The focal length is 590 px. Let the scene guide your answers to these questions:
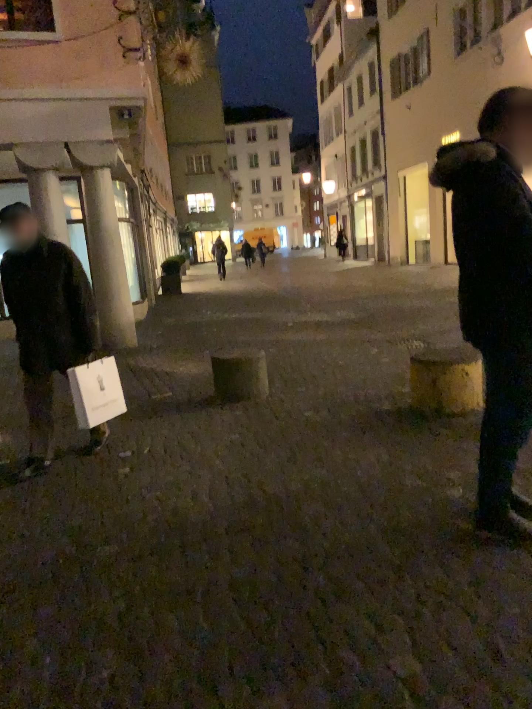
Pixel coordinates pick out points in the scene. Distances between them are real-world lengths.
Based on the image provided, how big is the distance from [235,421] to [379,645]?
2640 millimetres

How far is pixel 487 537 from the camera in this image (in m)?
2.38

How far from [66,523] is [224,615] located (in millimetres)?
1232

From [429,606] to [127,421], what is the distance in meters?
3.22

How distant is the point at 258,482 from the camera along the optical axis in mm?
3186

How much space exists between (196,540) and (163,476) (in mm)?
865

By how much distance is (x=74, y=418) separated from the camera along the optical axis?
3975 millimetres

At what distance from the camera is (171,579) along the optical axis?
2309mm

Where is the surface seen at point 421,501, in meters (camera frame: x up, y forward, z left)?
(-0.73, 2.77, -0.74)

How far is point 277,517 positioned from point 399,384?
2383 mm

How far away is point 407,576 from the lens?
216cm

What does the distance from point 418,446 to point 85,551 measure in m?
1.96

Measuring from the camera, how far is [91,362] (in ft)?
13.0

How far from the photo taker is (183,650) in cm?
187

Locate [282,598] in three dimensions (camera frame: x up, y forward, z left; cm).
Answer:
(-90, 210, -6)

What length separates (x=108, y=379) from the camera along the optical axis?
4.03m

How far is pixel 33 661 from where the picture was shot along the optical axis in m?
1.89

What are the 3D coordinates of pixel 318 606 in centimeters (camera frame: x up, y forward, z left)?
(-90, 203, -19)
